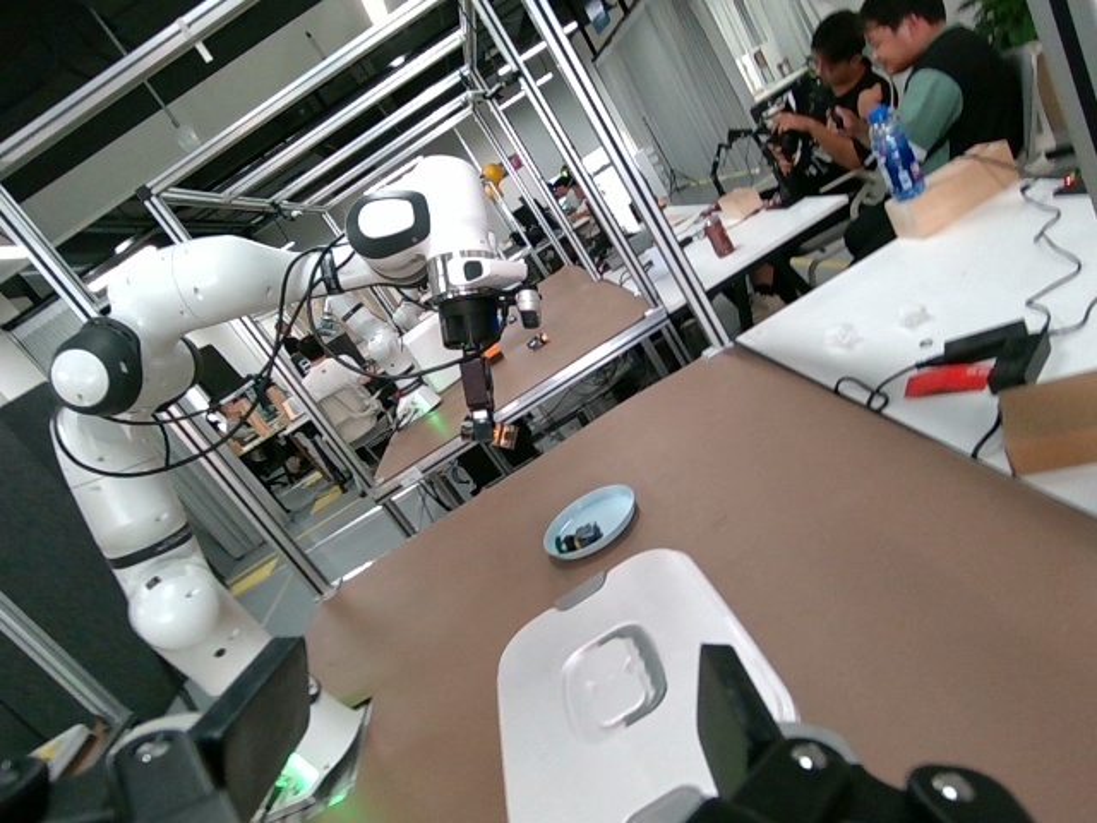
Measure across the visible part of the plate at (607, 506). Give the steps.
Physical size: about 18.2 cm
Edge pixels: (544, 546), (635, 501)
Apparent size = sqrt((635 - 544)^2 + (546 - 501)^2) = 102 px
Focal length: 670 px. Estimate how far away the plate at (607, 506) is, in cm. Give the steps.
Depth = focal length * physical size / apparent size = 670 * 18.2 / 102 = 119.5 cm
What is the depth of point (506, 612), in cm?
110.3
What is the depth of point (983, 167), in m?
1.462
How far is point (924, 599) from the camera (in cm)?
67.1
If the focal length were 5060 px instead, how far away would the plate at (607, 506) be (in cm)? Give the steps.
Depth = focal length * physical size / apparent size = 5060 * 18.2 / 102 = 902.9 cm
